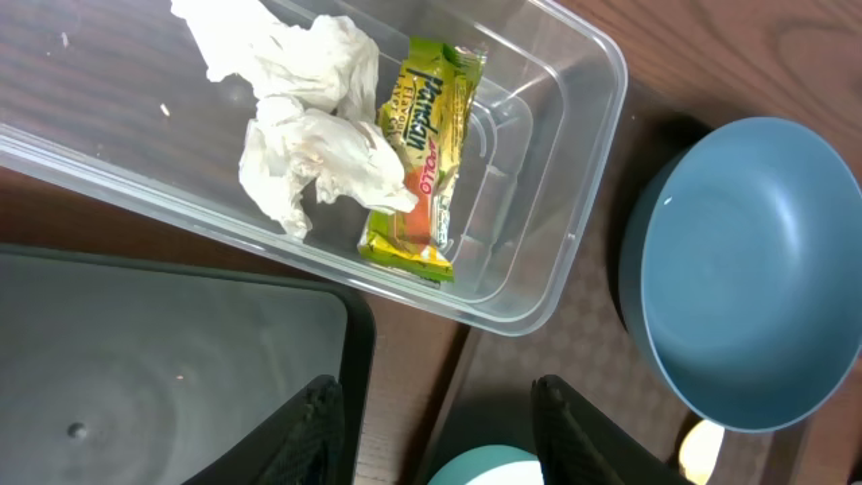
Tell me how much farther the gripper must advance to line up with the green-yellow wrapper near 423,119. [meters] Number only.
0.169

Check whether the end effector's approach axis comes within 0.017 m of the green-yellow wrapper near 423,119.
nope

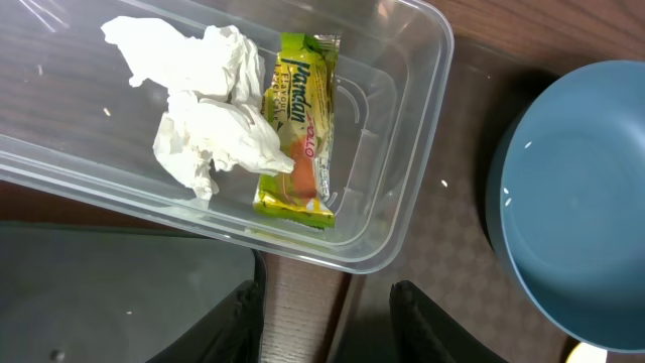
Tell me how much farther the gripper must advance to line up with the green-yellow snack wrapper near 292,195. [meters] Number only.
0.123

Check whether the end effector's approach axis comes within 0.018 m of the green-yellow snack wrapper near 292,195.
nope

